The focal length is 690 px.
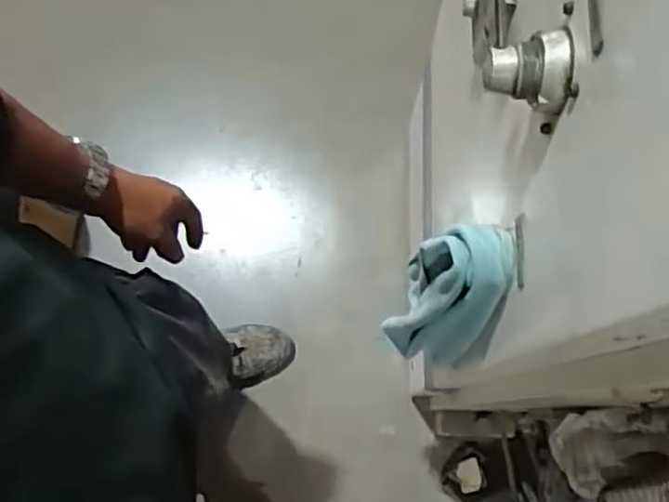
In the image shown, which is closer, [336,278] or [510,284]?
[510,284]

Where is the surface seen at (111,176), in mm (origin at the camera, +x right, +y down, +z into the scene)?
(-195, -66, 603)

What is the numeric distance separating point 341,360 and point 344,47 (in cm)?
62.9

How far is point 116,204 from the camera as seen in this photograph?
61.3 cm

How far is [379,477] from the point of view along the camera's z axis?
4.523ft

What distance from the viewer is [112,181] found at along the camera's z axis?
0.60 m

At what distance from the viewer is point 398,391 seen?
1.37 metres

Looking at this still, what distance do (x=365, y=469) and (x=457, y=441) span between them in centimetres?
19.6

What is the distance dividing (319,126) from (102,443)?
1193 millimetres

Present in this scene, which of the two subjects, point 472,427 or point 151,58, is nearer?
point 472,427

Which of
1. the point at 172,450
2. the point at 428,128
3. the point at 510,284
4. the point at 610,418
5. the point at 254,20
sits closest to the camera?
the point at 172,450

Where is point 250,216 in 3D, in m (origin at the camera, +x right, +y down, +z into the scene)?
(-0.181, -0.075, 1.486)

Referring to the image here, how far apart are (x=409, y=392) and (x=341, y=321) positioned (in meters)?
0.20

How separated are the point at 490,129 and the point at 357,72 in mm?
287

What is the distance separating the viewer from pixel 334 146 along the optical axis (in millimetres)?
1497

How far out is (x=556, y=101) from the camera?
0.46 metres

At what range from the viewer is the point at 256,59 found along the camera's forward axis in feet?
5.27

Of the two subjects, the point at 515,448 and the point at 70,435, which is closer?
the point at 70,435

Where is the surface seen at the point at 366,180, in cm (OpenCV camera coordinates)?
(7.0, -15.3, 150.6)

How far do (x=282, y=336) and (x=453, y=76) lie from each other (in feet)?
1.98

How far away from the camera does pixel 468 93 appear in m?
1.29

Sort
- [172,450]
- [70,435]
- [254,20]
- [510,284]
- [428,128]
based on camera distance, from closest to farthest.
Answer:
[70,435], [172,450], [510,284], [428,128], [254,20]

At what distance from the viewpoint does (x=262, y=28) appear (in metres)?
1.62
